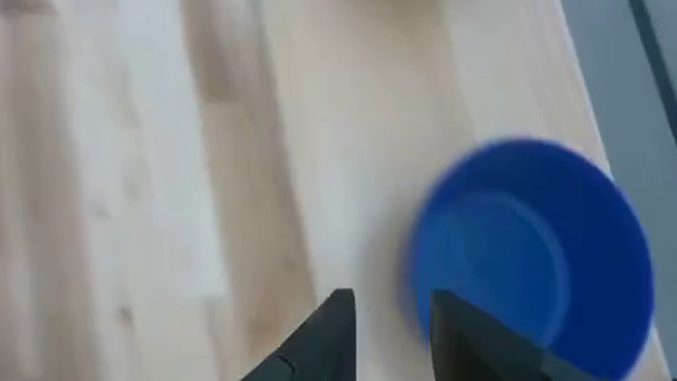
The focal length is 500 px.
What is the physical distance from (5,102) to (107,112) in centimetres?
6.8

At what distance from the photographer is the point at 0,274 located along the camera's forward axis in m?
0.333

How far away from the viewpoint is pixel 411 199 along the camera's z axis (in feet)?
0.872

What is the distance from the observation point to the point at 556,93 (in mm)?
312

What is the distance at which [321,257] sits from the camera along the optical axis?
245 millimetres

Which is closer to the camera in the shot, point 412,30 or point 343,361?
point 343,361

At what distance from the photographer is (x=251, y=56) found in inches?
16.76

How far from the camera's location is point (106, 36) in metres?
0.396

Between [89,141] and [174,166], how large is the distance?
2.45 inches

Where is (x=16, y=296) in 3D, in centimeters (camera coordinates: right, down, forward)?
(-21.5, 7.1, 33.2)

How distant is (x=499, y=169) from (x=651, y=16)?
1.972 meters

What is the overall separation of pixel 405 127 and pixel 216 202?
0.575 feet

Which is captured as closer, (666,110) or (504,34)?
(504,34)

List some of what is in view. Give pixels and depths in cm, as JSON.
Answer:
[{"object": "cobalt blue bowl", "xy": [533, 254], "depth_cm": 27.8}]

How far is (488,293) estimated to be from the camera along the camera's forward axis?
0.265 metres

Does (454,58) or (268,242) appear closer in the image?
(454,58)

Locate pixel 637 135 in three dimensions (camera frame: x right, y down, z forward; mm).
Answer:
(993, -182, 1661)

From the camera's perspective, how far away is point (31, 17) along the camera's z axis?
38.4cm
